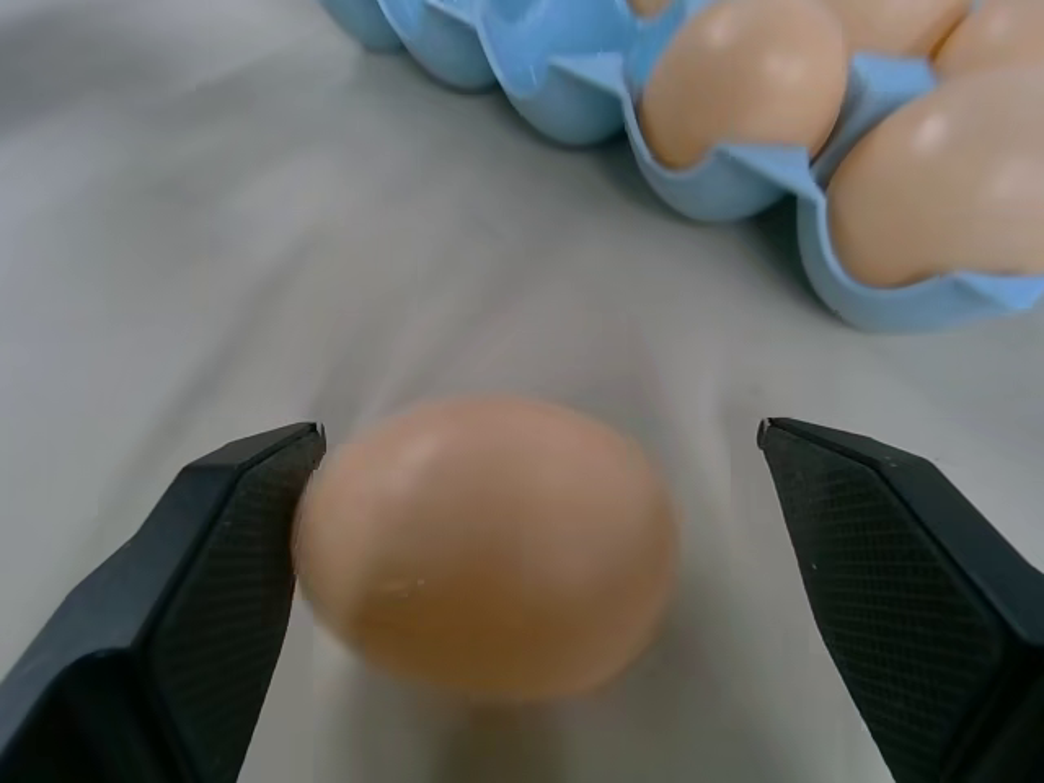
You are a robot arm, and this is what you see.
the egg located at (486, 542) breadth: 0.051 m
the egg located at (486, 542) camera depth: 0.075 m
